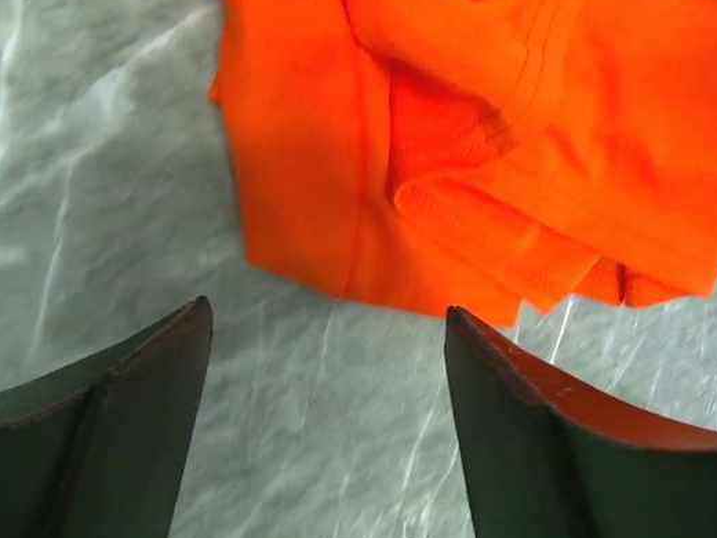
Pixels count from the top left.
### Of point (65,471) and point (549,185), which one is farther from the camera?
point (549,185)

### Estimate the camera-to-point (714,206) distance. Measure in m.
0.245

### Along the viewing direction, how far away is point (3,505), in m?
0.062

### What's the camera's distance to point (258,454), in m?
0.214

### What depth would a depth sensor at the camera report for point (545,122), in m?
0.173

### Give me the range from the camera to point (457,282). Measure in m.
0.213

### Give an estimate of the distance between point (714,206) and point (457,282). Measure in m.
0.132

